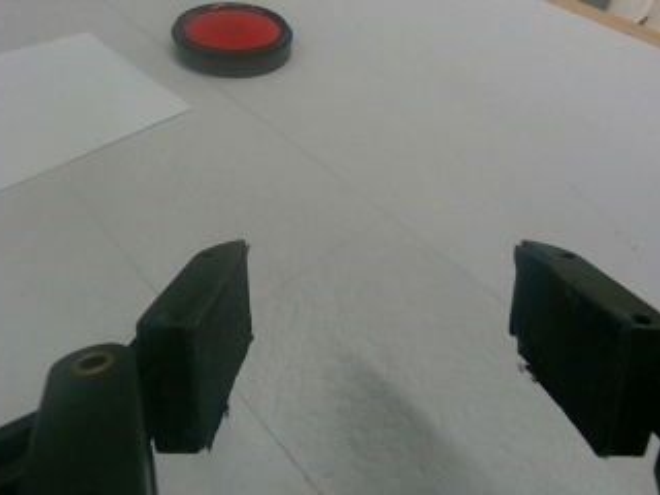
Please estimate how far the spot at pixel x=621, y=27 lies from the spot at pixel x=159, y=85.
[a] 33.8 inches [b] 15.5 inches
b
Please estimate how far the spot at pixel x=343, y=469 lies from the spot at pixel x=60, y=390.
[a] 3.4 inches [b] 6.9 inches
a
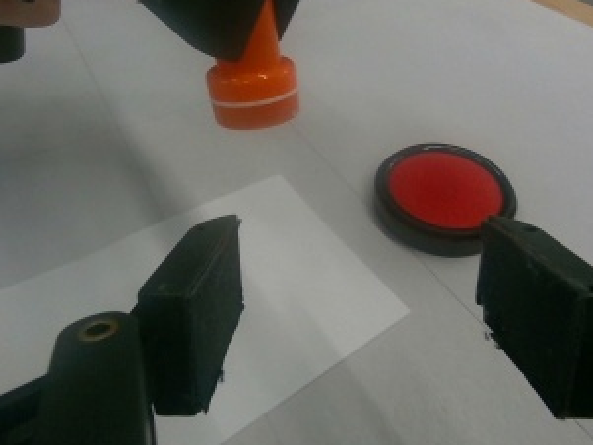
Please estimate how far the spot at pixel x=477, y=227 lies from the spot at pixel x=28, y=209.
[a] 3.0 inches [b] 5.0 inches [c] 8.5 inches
c
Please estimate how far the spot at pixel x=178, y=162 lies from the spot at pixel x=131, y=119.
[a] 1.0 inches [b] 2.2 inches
b
